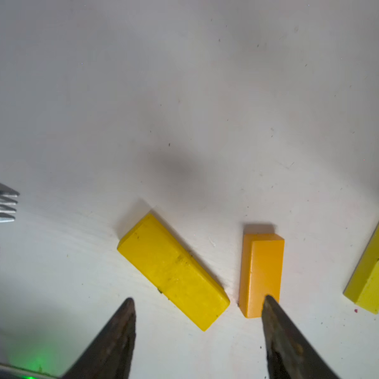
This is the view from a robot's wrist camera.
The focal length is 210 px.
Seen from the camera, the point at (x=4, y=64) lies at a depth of 5.2 in.
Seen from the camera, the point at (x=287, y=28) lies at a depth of 6.2 in.
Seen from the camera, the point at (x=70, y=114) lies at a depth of 5.6 in.
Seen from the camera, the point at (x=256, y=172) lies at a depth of 6.6 in.
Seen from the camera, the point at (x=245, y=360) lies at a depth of 7.5 in.
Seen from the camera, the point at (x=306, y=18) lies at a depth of 6.3 in.
